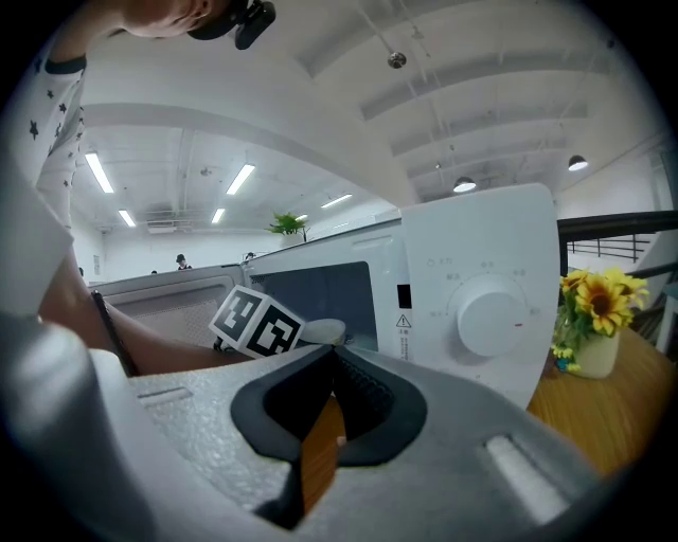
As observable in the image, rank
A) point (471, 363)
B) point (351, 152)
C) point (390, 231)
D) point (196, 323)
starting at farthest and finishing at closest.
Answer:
point (351, 152)
point (196, 323)
point (390, 231)
point (471, 363)

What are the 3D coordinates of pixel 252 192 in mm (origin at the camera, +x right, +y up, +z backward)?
(-2646, 2465, -4640)

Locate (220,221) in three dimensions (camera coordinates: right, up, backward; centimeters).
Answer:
(-435.4, 176.9, -533.6)

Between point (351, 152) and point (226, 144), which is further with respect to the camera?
point (226, 144)

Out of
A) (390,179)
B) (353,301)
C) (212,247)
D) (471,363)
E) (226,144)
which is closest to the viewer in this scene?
(471,363)

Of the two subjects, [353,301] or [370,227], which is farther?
[353,301]

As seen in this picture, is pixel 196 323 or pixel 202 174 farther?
pixel 202 174

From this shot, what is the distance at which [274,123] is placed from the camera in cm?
113.3

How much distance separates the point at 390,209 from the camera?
5.00 m

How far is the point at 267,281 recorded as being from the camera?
367 millimetres

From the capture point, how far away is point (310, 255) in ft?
0.66

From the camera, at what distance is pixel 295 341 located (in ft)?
0.59

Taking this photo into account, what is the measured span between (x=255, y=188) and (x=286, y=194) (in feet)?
3.75

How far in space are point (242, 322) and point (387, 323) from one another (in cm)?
15.0

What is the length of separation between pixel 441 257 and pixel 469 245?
0.02 meters

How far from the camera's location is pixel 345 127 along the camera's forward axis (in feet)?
6.70

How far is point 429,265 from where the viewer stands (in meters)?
0.09

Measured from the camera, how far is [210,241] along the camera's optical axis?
5.14 meters

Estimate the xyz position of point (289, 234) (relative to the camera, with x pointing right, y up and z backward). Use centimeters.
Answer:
(-10.7, 8.1, -37.9)

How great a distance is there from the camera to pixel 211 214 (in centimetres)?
499.5

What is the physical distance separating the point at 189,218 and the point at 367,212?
6.46 m

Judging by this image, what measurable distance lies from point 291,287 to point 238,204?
6.21 meters

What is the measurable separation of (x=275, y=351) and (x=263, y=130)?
1.67 m
